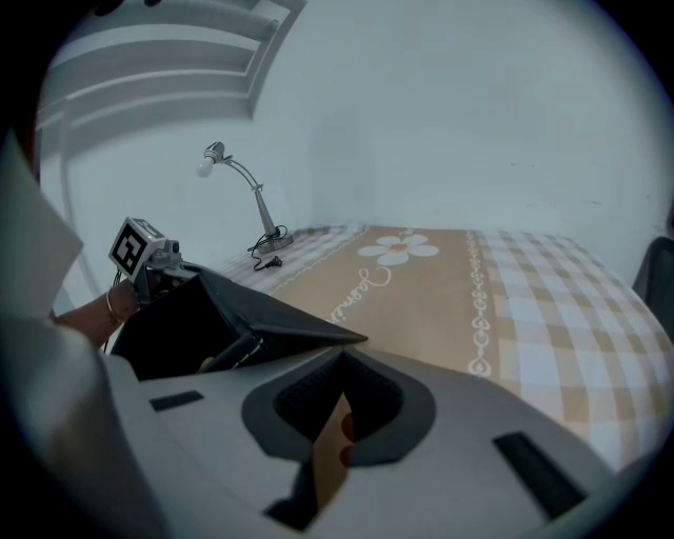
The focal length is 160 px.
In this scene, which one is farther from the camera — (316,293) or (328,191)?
(328,191)

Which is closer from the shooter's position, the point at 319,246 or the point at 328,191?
the point at 319,246

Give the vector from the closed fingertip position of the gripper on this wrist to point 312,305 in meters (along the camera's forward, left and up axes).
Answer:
(0.115, 0.035, 0.000)

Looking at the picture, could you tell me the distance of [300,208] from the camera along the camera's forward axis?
2.341 ft

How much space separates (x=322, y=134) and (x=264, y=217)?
0.385 meters

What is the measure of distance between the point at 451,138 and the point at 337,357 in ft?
1.718

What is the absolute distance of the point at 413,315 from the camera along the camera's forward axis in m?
0.164

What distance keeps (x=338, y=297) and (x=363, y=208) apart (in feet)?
1.343

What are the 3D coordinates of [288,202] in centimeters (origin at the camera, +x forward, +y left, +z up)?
(74.3, 27.1, 33.6)

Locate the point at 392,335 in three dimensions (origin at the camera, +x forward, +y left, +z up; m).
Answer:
(0.149, -0.051, -0.067)

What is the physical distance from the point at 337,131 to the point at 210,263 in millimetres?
762

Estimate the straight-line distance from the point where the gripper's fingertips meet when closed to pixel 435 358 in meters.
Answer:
0.091

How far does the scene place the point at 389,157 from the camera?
1.331ft

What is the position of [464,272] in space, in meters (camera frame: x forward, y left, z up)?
(0.208, -0.191, -0.005)

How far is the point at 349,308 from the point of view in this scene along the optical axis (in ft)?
0.656

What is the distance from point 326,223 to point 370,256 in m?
0.388

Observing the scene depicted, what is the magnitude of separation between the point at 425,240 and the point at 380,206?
21.6 centimetres

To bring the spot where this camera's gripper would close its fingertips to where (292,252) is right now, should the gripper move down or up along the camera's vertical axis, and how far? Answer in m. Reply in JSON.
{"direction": "up", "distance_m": 0.108}

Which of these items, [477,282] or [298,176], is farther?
[298,176]

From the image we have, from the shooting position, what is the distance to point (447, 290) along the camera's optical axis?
0.608ft

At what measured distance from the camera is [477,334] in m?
0.118

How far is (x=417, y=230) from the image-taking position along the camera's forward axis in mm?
436

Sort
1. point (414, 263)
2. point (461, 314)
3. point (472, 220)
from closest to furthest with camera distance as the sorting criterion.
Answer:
point (461, 314) < point (414, 263) < point (472, 220)

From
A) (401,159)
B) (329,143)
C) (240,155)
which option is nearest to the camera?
(401,159)

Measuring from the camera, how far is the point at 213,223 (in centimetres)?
59.7

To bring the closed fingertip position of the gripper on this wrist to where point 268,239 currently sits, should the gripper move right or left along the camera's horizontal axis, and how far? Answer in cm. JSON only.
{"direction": "left", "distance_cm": 28.7}

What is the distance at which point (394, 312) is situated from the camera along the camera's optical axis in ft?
0.578
